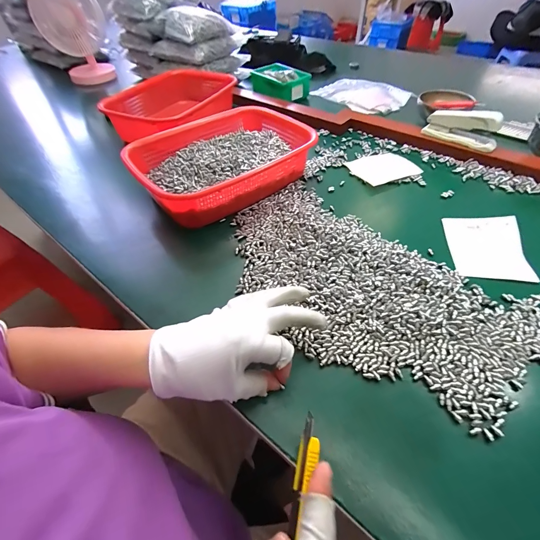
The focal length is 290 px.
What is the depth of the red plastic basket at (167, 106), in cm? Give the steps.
Edge pixels: (109, 120), (235, 77)
True size ≈ 30.3 cm
Apparent size = √((235 - 109)² + (120 - 77)²) = 133 px
Depth = focal length × true size / apparent size = 290 × 30.3 / 133 = 66.1 cm
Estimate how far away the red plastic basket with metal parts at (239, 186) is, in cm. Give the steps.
Edge pixels: (146, 190), (317, 135)
True size ≈ 30.5 cm
Apparent size = √((317 - 146)² + (190 - 135)²) = 180 px
Depth = focal length × true size / apparent size = 290 × 30.5 / 180 = 49.1 cm
